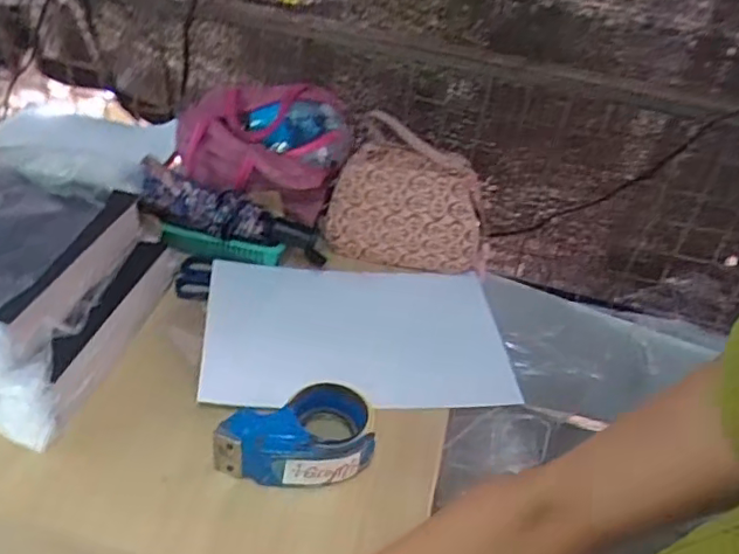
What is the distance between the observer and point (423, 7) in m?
1.069

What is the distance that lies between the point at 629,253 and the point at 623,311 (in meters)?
0.106

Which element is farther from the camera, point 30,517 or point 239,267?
point 239,267

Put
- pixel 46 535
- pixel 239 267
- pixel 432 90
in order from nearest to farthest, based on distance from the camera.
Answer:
pixel 46 535
pixel 239 267
pixel 432 90

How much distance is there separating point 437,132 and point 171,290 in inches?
20.60

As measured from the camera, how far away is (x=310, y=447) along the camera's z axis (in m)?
0.653

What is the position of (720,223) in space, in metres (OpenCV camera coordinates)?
(0.567, -0.086, 1.057)

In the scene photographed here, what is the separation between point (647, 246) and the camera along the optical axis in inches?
43.17

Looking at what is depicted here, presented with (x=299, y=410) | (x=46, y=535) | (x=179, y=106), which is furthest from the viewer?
(x=179, y=106)

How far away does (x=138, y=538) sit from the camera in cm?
62.3

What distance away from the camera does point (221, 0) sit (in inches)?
39.52

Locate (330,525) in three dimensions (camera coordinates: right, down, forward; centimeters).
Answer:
(-4.0, 25.3, 66.4)

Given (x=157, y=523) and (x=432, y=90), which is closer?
(x=157, y=523)

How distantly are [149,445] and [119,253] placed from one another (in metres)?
0.277

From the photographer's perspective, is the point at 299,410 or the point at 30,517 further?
the point at 299,410

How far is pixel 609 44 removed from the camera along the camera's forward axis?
1.001 metres

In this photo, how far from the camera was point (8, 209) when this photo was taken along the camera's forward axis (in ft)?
2.537

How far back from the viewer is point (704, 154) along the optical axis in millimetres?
1003

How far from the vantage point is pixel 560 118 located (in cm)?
105.4

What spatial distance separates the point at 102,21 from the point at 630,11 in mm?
839

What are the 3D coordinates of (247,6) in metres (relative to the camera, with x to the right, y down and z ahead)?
(-0.175, -0.389, 0.939)

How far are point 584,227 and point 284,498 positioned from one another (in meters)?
0.689

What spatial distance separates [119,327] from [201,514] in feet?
0.881
